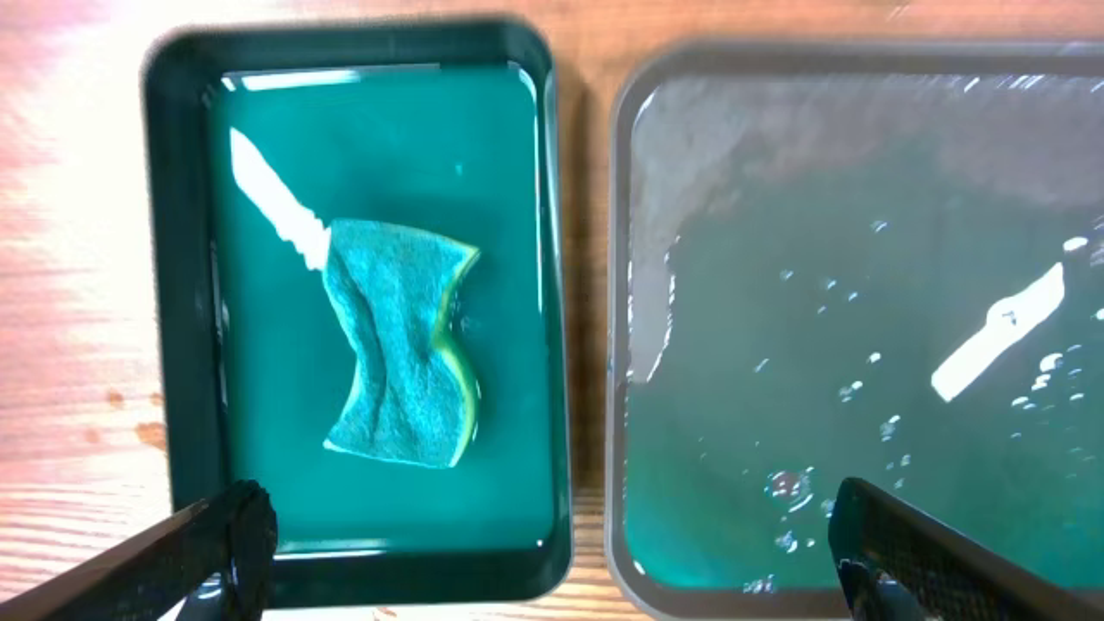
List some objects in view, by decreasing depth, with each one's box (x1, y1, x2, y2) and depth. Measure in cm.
1. gray tray: [605, 41, 1104, 618]; 29.2 cm
2. white plastic knife: [229, 128, 331, 271]; 28.8 cm
3. green tray: [143, 19, 571, 607]; 28.5 cm
4. teal cloth: [323, 219, 478, 467]; 26.0 cm

